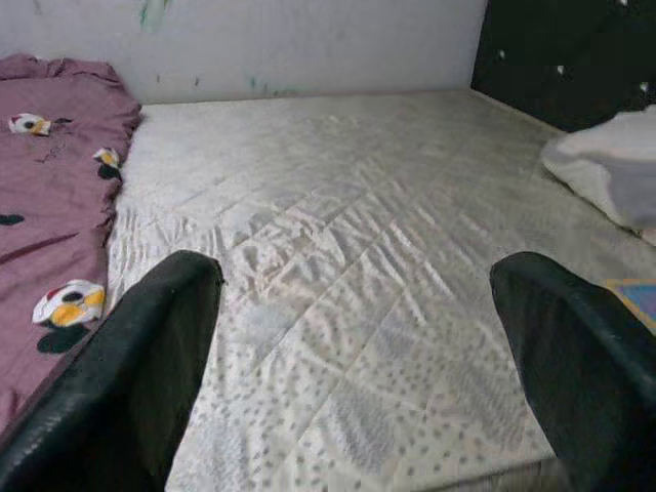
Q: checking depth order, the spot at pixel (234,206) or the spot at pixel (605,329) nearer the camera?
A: the spot at pixel (605,329)
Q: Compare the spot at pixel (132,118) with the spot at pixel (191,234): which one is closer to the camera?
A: the spot at pixel (191,234)
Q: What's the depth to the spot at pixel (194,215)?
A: ~78 centimeters
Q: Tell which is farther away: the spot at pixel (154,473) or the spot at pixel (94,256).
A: the spot at pixel (94,256)
